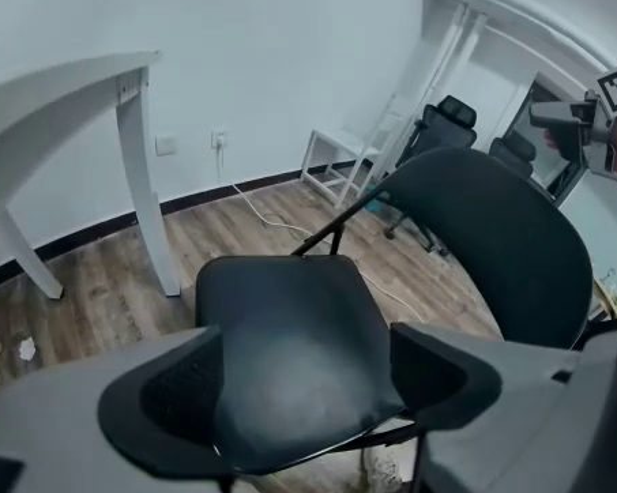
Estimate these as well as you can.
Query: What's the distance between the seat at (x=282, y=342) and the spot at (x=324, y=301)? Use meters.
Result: 0.130 meters
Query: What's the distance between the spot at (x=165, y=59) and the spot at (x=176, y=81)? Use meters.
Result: 0.094 meters
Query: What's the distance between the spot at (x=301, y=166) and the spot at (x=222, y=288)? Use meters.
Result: 1.345 meters
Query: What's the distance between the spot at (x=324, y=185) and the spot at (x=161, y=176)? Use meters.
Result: 1.064 meters
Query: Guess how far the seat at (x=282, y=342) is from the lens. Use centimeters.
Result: 33.9 centimeters
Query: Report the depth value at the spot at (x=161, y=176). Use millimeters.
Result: 775 millimeters
